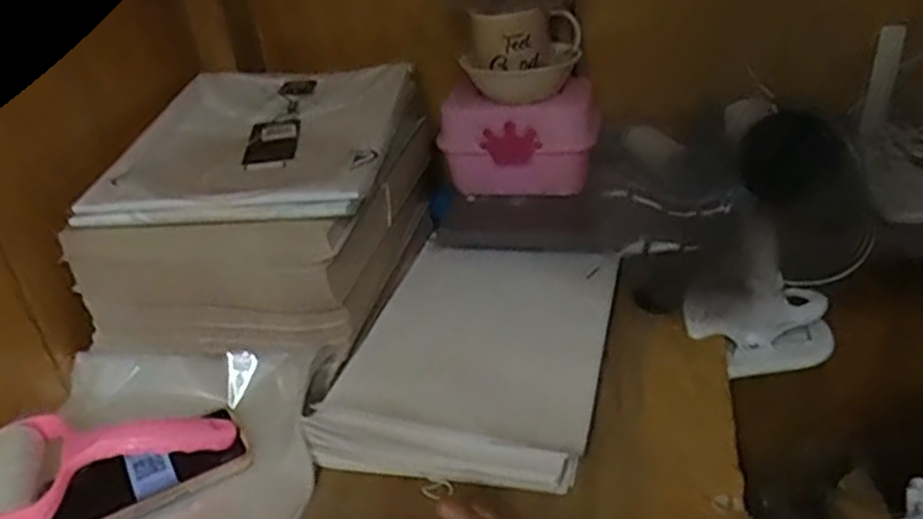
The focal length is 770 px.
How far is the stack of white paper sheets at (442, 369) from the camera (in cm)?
71.6
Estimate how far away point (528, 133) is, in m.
0.835
